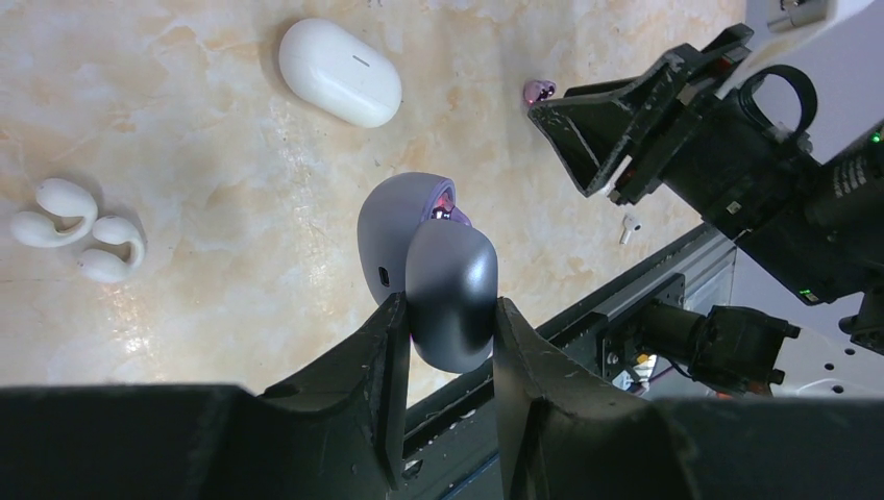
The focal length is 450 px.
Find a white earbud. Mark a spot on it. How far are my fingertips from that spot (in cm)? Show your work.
Where the fingertips would meet: at (449, 308), depth ≈ 14.9 cm
White earbud: at (66, 200), depth ≈ 17.0 cm
Forward = object depth - fingertip depth = 17.0 - 14.9 = 2.1 cm
Right of the fingertips ≈ -14.6 cm
Down from the fingertips ≈ -3.8 cm
Straight-line distance = √(forward² + right² + down²) = √(2.1² + (-14.6)² + (-3.8)²) = 15.2 cm
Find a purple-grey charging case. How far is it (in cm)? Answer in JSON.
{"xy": [427, 257], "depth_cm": 12.4}
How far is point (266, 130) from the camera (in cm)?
22.4
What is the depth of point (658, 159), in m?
0.248
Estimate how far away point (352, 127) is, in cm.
25.5
